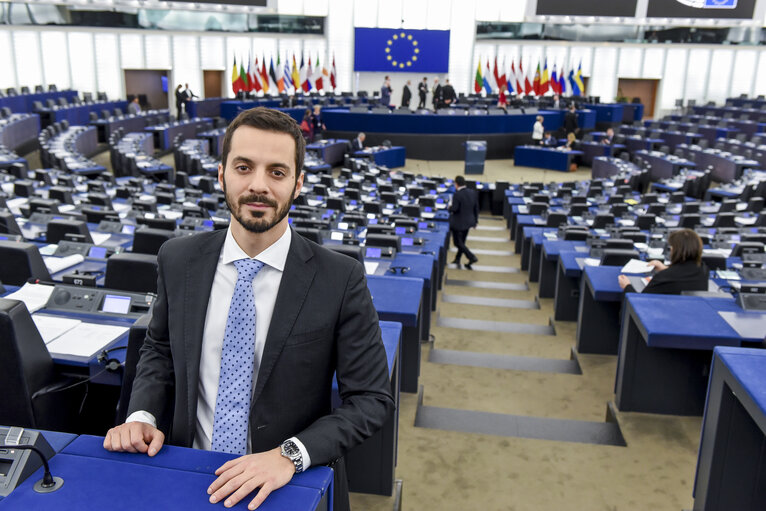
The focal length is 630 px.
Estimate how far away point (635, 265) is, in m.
5.232
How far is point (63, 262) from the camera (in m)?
4.781
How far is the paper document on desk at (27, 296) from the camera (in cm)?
361.7
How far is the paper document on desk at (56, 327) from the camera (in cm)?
333.2
